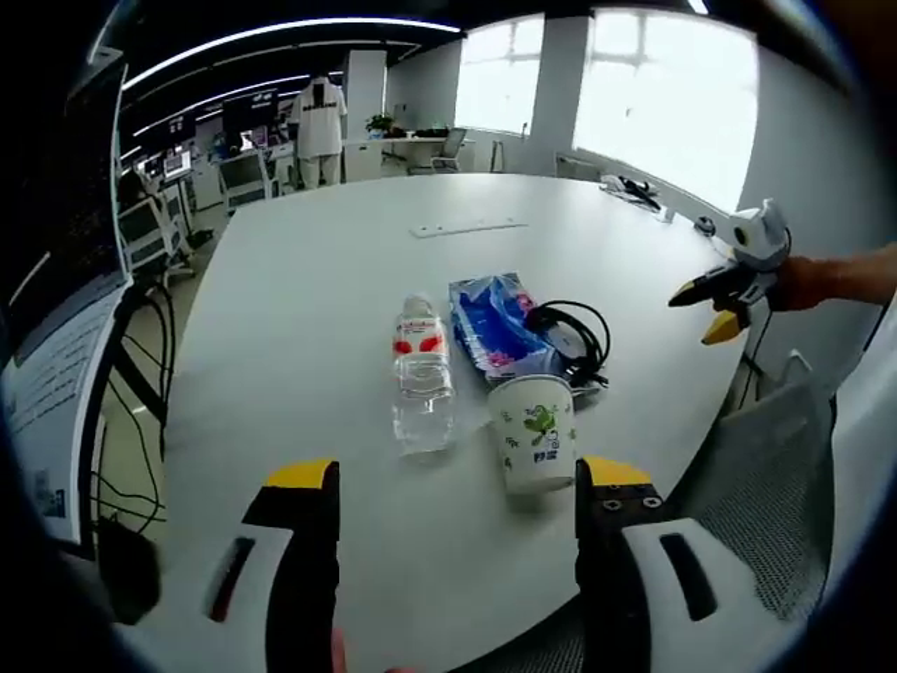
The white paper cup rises 0.064 m from the work surface.
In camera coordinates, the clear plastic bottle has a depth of 0.227 m.
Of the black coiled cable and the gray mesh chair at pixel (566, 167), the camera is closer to the black coiled cable.
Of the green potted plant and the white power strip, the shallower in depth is the white power strip.
